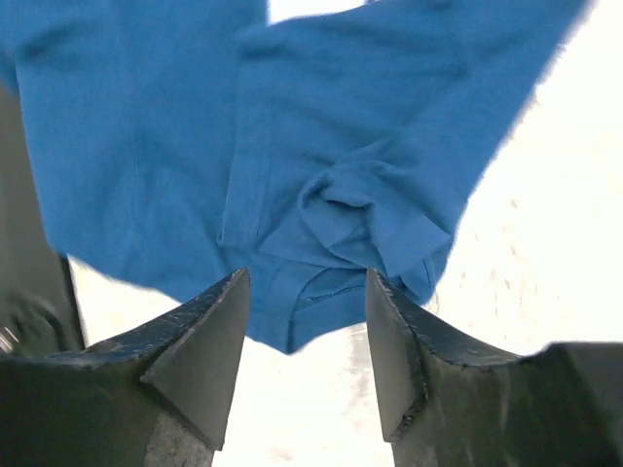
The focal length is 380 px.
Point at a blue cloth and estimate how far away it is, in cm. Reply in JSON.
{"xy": [208, 141], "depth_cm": 25.8}
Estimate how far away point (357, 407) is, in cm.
29.4
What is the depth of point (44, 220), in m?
0.265
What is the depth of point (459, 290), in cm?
27.0
